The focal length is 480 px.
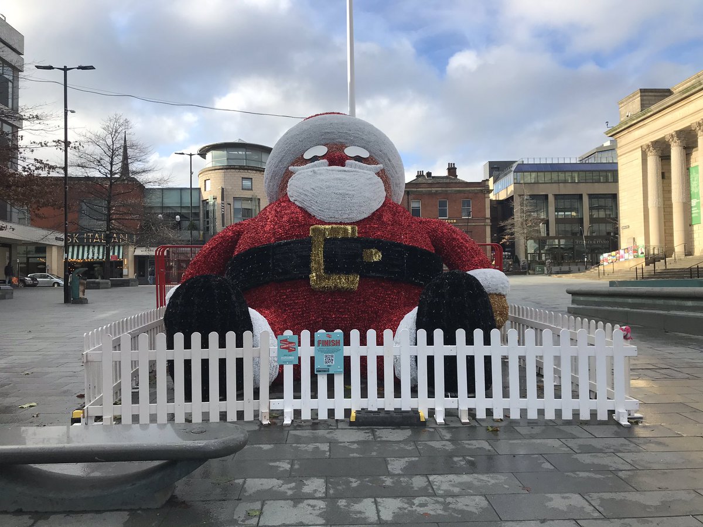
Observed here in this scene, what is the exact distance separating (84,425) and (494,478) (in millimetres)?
2648

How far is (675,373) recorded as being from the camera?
6.25 metres

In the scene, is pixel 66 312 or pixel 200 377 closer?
pixel 200 377

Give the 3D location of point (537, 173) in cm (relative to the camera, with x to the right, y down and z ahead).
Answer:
(2425, -1172, 6219)

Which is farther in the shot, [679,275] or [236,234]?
[679,275]

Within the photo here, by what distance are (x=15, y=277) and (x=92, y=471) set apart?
39599 millimetres

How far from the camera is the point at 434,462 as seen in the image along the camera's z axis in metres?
3.36

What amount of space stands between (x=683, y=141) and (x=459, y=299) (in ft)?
115

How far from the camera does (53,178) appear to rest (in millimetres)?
21062

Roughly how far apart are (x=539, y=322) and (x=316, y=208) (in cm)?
315

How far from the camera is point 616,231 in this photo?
61.7 m

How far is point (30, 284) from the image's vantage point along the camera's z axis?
3578 centimetres

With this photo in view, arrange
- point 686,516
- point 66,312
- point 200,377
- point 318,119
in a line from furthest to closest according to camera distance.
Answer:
point 66,312
point 318,119
point 200,377
point 686,516

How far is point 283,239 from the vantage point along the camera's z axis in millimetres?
5250

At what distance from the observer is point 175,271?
9984 millimetres

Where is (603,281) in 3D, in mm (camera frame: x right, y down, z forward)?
(15526, 1139, 29438)

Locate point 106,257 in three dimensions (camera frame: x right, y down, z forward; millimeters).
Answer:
(-15666, -393, 30484)

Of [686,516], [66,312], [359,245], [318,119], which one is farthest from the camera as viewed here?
[66,312]

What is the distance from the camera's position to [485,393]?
15.2 feet

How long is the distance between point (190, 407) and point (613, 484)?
327 centimetres

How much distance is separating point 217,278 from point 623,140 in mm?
39799

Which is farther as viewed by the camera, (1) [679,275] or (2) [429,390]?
(1) [679,275]

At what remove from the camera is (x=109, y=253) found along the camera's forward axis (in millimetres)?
30359
